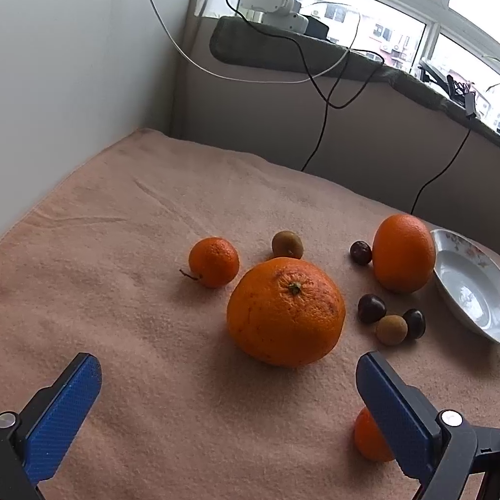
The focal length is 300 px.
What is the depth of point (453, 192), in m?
0.481
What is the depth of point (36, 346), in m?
0.157
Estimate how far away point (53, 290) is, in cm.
19.0
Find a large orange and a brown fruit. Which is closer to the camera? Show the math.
Large orange: pixel (286, 309), depth ≈ 16.1 cm
Brown fruit: pixel (390, 329), depth ≈ 20.8 cm
Compare the depths: 16.1 < 20.8
Closer: large orange
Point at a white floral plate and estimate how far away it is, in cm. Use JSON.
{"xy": [475, 288], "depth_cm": 29.5}
